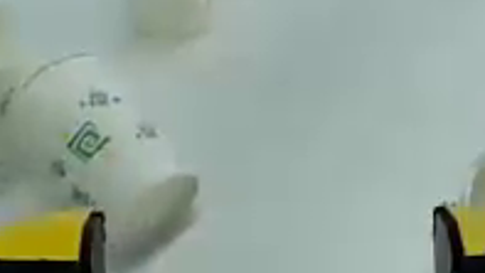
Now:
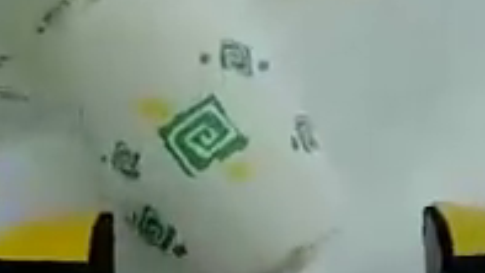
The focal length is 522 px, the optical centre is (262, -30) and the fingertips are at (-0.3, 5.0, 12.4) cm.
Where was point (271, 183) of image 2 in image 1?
[127, 158]
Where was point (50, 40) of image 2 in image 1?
[7, 118]
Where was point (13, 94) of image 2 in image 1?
out of view
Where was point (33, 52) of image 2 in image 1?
out of view
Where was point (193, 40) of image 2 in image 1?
[74, 96]
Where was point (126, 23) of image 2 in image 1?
[41, 97]
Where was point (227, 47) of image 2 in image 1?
[94, 95]
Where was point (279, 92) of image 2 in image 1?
[127, 112]
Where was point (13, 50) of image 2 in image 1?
out of view
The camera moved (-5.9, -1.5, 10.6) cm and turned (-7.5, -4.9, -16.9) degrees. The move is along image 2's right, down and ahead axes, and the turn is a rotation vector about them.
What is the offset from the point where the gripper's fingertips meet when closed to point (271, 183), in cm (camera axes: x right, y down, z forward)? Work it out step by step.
Match in image 1: (127, 158)
Lens distortion: large, but it has little effect on this depth
Without the rotation = (127, 158) rotated by (7.5, 4.9, 16.9) degrees = (140, 44)
Disparity in y = 44 − 183 = -139 px
Pixels from centre = 44 − (-30) = 74 px
Depth = (focal length × move down − pixels from centre × move ahead) / disparity = (522 × (-1.5) − 74 × 10.6) / (-139) = (-783 − 784.4) / (-139) = -1567.4 / (-139) = 11.3 cm
Right of the camera ≈ 0.2 cm
Down from the camera ≈ 4.9 cm
Offset = (right, down, depth) − fingertips = (0.2, 4.9, 11.3) − (-0.3, 5.0, 12.4) = (0.5, -0.1, -1.1) cm
If I closed now, would that point be between the fingertips? yes
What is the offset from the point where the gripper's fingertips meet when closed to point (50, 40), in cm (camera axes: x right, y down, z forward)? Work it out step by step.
Match in image 1: (7, 118)
Lens distortion: too large to triangulate
Depth ≈ 13.9 cm
Right of the camera ≈ -6.0 cm
Down from the camera ≈ 2.0 cm
Offset = (right, down, depth) − fingertips = (-6.0, 2.0, 13.9) − (-0.3, 5.0, 12.4) = (-5.7, -3.0, 1.5) cm
If I closed now, would that point be between the fingertips? no
